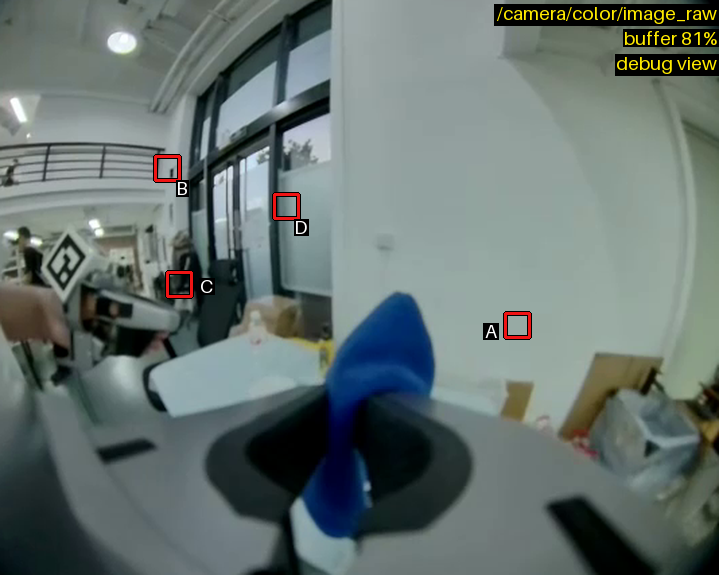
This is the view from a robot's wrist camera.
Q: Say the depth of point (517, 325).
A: About 94.7 cm
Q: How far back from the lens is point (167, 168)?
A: About 269.4 cm
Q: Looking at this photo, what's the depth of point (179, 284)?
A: About 232.1 cm
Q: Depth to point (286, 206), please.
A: About 195.9 cm
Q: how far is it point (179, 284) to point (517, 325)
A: About 373.4 cm
